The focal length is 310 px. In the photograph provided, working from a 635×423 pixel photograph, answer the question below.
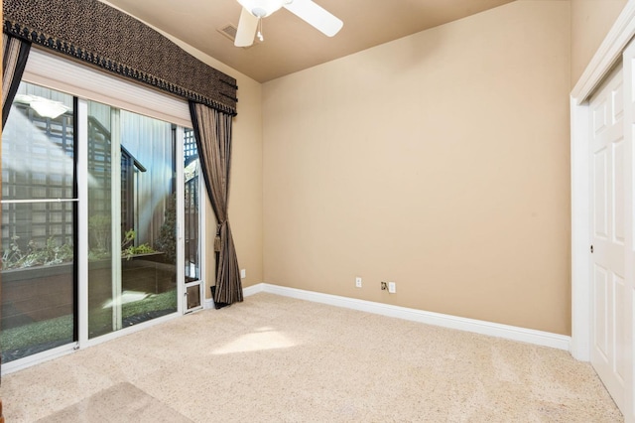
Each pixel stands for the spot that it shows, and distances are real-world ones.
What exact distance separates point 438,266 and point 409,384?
4.42ft

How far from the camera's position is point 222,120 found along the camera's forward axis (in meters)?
3.79

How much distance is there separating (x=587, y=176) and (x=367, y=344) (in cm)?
215

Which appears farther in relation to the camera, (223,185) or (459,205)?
(223,185)

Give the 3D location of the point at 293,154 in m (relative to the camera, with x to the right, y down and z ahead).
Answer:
(-0.32, -0.76, 4.16)

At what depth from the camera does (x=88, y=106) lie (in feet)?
8.72

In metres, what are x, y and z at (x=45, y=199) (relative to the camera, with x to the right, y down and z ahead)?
(-2.12, -0.10, 2.42)

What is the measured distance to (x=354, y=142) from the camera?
3654 mm

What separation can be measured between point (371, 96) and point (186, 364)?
3152 mm

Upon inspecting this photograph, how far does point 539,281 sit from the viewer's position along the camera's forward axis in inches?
105

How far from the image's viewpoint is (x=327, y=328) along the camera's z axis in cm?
307

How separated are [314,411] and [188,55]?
136 inches

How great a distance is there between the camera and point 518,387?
6.66 feet

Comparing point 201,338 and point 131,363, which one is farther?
point 201,338

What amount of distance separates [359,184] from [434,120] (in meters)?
1.03

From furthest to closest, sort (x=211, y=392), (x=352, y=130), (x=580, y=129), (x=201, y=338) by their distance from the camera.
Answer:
(x=352, y=130), (x=201, y=338), (x=580, y=129), (x=211, y=392)

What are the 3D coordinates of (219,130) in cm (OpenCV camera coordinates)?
(-117, -97, 375)

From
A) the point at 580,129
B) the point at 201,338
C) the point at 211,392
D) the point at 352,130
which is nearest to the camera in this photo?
the point at 211,392

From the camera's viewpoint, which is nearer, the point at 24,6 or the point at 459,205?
the point at 24,6

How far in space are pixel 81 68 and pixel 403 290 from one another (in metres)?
3.56

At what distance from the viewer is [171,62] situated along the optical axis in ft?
10.3

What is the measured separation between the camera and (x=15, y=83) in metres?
2.10

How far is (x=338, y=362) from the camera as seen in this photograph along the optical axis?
2.38 metres
